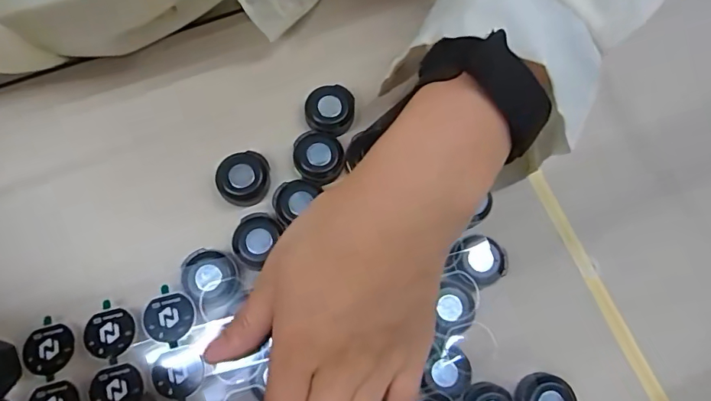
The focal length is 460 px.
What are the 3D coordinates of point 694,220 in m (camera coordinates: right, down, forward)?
(0.462, 0.027, 0.631)

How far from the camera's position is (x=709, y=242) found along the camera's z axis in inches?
23.88

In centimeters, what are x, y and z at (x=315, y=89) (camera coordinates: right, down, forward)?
(-2.4, -6.6, 27.5)

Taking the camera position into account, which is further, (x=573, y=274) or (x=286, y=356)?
(x=573, y=274)

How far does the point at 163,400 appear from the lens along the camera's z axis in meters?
0.225

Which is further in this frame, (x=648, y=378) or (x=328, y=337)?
(x=648, y=378)

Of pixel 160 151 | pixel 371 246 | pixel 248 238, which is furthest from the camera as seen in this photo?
pixel 160 151

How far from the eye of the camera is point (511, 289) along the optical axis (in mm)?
292

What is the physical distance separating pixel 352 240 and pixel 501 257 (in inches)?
4.18

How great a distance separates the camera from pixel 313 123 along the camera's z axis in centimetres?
27.3

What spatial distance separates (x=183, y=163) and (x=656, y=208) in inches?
27.01

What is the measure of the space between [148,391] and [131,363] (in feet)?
0.052

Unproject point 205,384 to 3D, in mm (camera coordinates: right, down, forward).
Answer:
(-74, 90, 228)

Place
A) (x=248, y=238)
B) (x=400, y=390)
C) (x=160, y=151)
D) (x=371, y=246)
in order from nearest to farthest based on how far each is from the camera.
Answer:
(x=371, y=246), (x=400, y=390), (x=248, y=238), (x=160, y=151)

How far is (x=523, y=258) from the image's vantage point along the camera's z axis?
0.944 ft

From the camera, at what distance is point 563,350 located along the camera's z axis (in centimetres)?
27.5

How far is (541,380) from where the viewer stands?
9.32 inches

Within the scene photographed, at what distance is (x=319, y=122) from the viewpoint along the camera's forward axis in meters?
0.273

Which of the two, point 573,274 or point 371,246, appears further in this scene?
point 573,274

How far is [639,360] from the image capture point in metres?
0.255

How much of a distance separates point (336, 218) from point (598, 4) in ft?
0.477

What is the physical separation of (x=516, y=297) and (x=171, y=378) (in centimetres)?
20.4

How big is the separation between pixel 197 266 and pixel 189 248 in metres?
0.039
